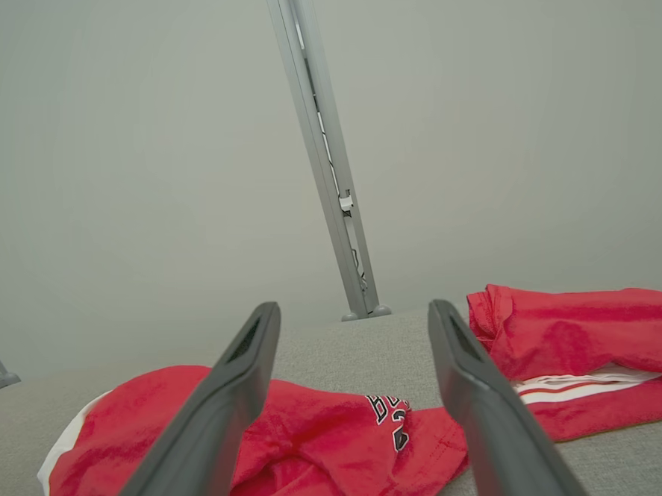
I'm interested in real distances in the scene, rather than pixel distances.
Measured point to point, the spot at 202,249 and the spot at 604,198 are 82.3 cm apart.
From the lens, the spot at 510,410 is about 6.7 cm away.
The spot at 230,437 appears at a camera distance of 7.5 cm.
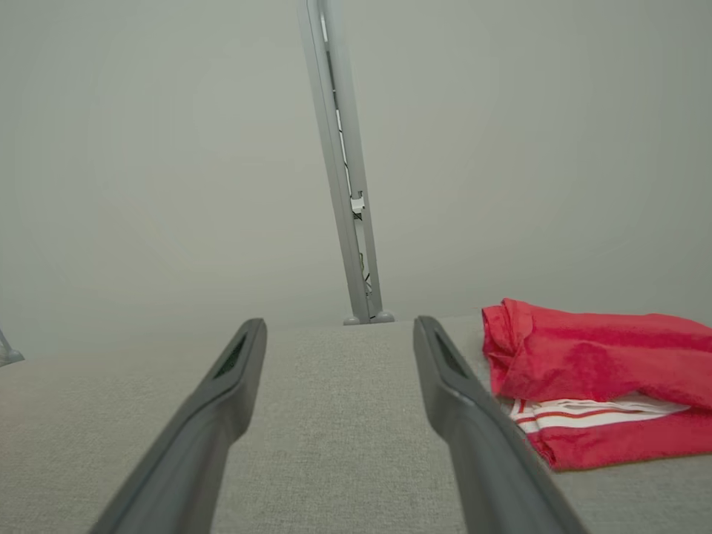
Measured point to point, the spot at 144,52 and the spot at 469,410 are 87.4 cm apart.
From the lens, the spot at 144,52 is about 69.7 cm away.
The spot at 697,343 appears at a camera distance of 32.0 cm.
